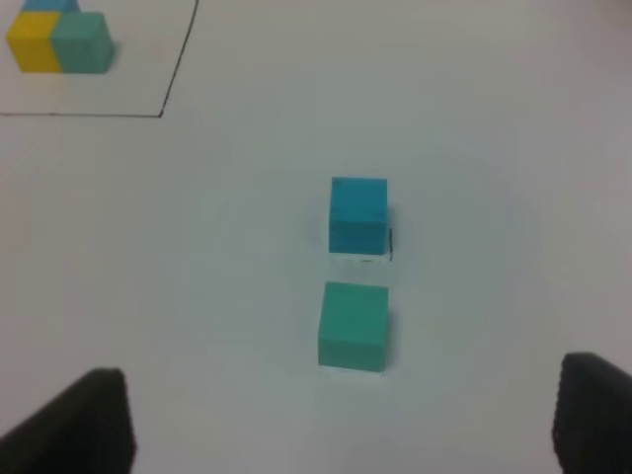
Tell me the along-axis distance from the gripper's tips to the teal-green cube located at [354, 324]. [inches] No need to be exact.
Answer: 9
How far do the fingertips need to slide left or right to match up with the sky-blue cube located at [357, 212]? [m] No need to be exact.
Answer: right by 0.03
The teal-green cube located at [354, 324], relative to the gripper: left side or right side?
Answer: right
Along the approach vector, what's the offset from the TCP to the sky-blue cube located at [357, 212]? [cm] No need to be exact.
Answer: 29
